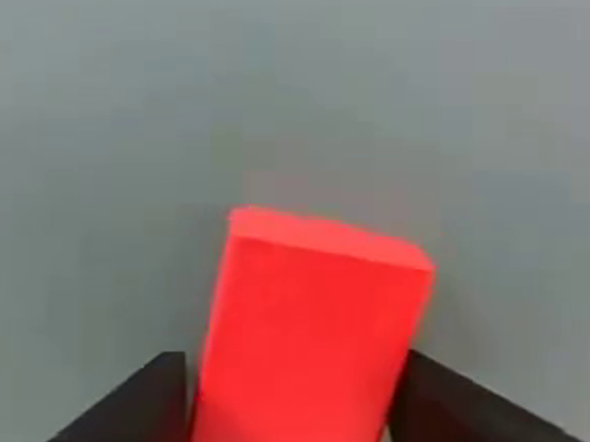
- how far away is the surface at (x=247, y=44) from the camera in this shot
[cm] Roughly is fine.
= 11
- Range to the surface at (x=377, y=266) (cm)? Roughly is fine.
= 9
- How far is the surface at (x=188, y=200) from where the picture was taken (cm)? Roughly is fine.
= 11
